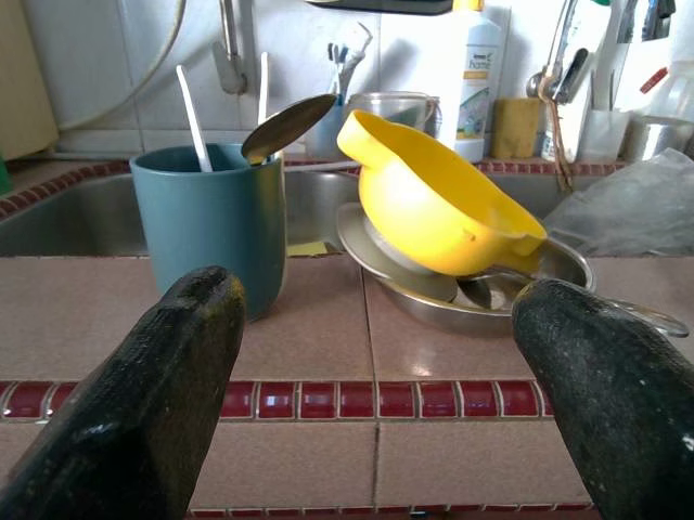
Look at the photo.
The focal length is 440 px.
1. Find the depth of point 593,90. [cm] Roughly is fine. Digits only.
64
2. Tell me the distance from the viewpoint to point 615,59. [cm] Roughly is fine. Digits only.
68
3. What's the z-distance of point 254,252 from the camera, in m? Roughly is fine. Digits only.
0.24
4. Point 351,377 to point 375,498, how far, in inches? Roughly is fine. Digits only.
3
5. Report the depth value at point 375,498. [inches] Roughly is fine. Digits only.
9
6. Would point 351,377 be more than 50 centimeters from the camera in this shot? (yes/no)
no
